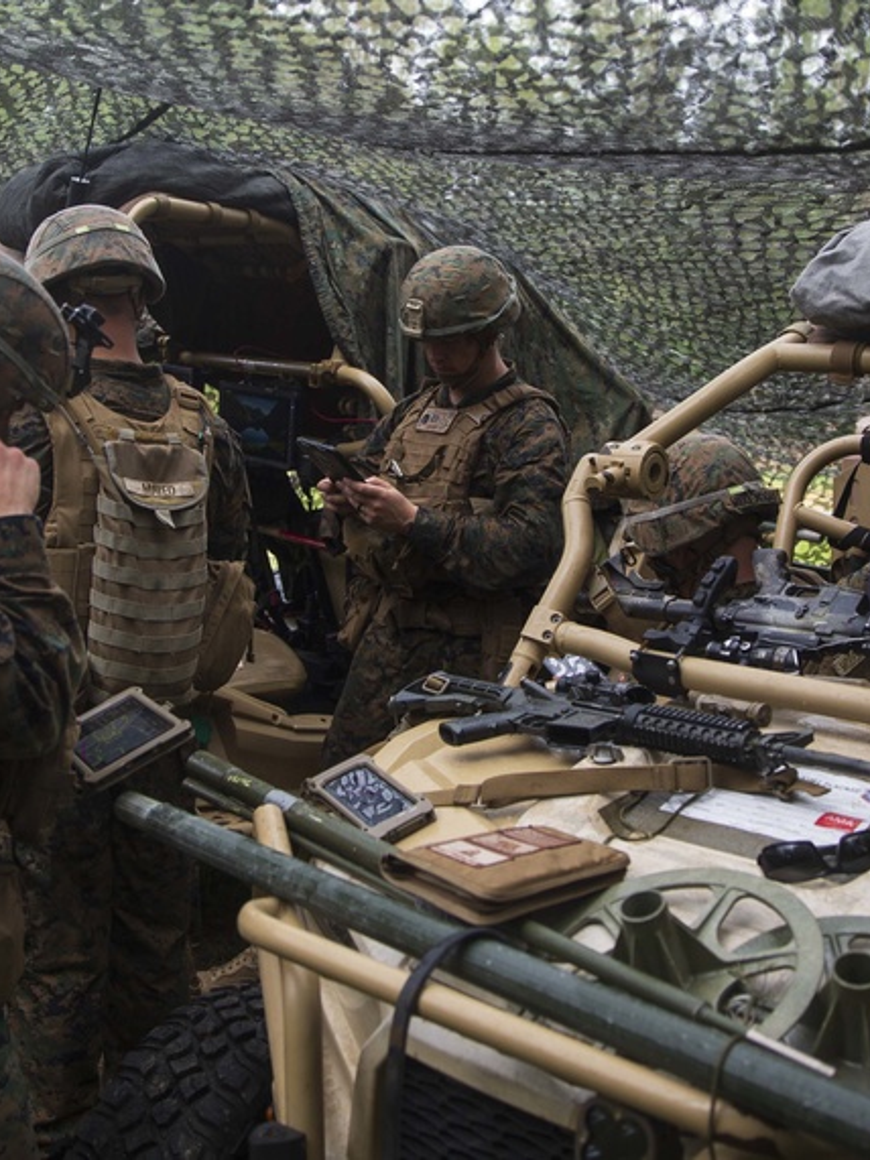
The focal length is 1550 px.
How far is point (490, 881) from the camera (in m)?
2.090
